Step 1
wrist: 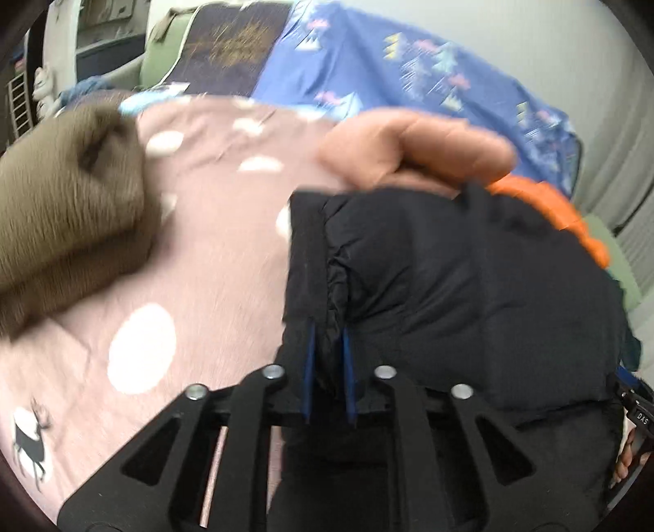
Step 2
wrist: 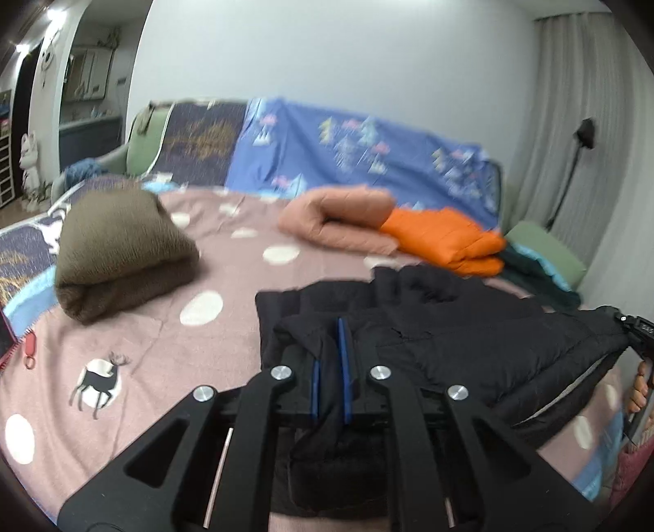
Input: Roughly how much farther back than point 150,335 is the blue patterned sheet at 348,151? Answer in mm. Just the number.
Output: 835
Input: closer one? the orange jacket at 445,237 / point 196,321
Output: point 196,321
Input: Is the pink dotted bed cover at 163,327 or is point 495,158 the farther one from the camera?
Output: point 495,158
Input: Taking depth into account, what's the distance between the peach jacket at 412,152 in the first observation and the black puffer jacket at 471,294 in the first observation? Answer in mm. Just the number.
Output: 176
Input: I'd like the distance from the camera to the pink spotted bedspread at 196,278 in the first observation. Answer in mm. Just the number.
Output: 179
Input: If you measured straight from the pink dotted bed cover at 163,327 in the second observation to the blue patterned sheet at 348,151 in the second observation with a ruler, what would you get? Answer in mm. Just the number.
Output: 1073
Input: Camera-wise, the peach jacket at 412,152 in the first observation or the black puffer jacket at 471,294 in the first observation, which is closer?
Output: black puffer jacket
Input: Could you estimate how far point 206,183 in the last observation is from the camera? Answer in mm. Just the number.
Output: 1039
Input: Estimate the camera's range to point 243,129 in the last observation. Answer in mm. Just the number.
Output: 1036
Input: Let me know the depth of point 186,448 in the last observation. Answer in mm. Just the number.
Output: 43
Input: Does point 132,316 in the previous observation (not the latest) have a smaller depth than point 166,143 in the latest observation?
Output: yes
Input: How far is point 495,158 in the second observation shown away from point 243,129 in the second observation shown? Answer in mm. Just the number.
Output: 1524
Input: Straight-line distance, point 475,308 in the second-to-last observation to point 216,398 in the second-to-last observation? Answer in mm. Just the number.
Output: 144
